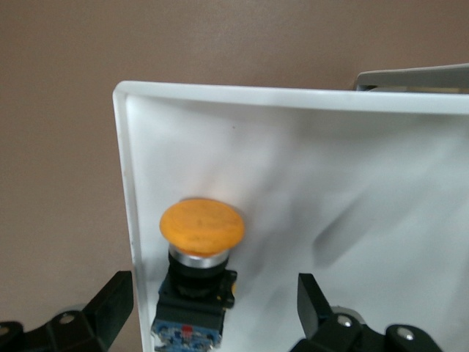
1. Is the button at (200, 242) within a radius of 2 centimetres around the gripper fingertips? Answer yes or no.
No.
